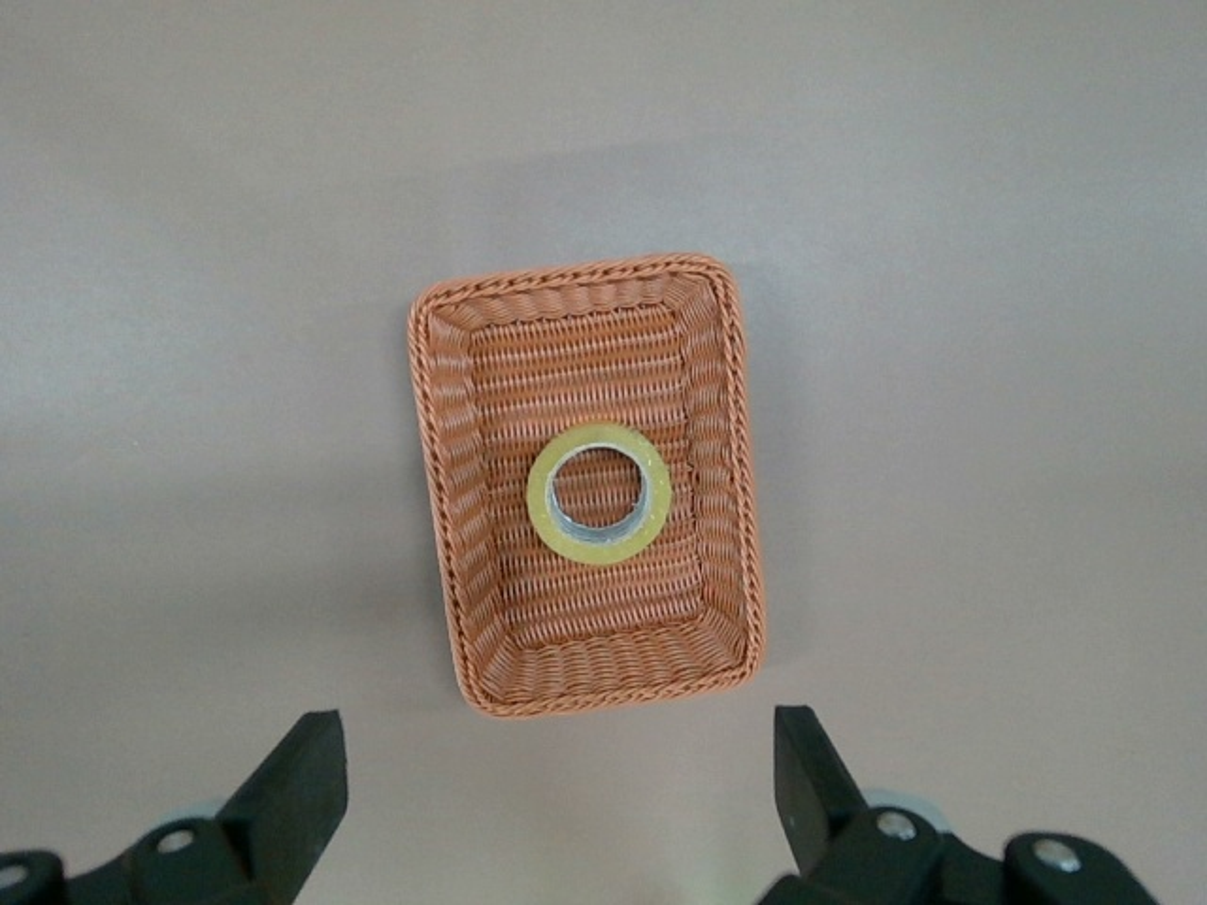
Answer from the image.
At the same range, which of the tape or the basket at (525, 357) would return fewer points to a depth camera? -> the tape
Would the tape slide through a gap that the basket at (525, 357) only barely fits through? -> yes
